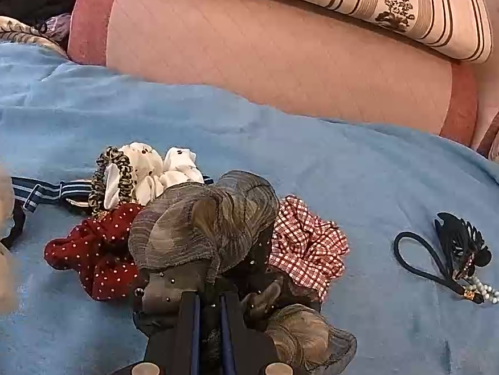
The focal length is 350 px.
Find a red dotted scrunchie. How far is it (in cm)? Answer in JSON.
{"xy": [102, 246], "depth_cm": 22.6}
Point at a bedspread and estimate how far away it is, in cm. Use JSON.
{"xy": [381, 189], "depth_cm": 38.6}
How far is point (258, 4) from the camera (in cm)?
48.9
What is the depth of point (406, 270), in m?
0.28
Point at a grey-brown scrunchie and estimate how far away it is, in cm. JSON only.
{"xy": [211, 223], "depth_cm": 13.5}
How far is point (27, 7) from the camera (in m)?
0.57
